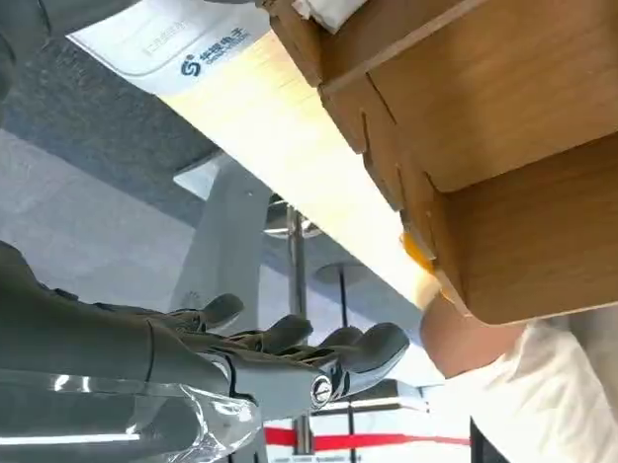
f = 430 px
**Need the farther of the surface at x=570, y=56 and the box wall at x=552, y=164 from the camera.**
The box wall at x=552, y=164.

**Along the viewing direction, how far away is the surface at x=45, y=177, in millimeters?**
1506 millimeters.

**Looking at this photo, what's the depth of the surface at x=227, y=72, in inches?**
8.9 inches.

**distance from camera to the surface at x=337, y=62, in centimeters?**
12.4 centimeters.

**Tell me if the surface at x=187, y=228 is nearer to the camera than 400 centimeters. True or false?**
True.

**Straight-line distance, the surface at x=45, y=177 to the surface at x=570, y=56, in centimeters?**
172.5 centimeters.

